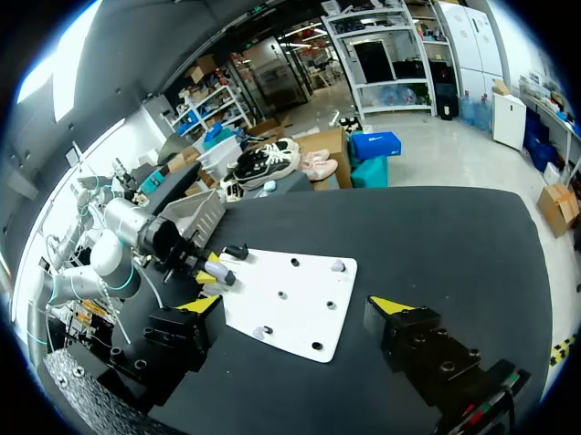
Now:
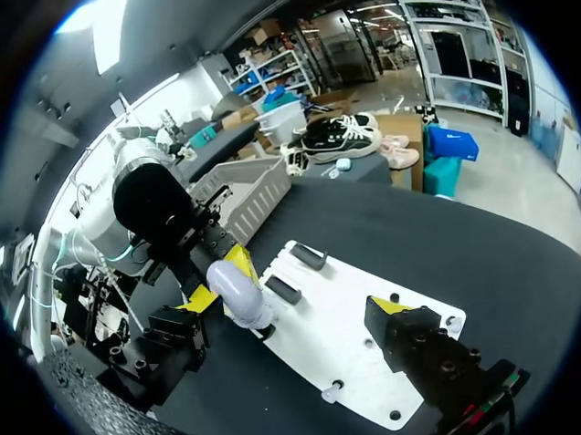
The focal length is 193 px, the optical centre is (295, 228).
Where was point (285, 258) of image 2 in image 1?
[221, 257]
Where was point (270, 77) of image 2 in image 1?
[208, 114]
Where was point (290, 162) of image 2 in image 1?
[229, 193]
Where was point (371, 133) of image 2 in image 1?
[289, 155]
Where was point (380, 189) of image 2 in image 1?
[287, 196]
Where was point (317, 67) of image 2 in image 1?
[250, 98]
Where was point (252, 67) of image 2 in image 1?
[191, 107]
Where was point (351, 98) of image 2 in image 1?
[283, 123]
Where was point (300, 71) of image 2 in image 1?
[235, 105]
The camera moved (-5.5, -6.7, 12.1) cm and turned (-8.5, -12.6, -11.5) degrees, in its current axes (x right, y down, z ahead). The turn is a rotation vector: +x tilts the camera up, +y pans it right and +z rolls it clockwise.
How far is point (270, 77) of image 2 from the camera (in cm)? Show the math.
Match in image 1: (208, 114)
Lens distortion: too large to triangulate
Depth ≈ 298.2 cm
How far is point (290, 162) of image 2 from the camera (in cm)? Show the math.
Match in image 1: (229, 193)
Lens distortion: small
Corrected for the turn = (229, 193) rotated by (8.5, 12.6, 11.5) degrees = (283, 156)
Shift in x = 283 - 290 = -7 px, too small to triangulate
Depth ≈ 85.4 cm
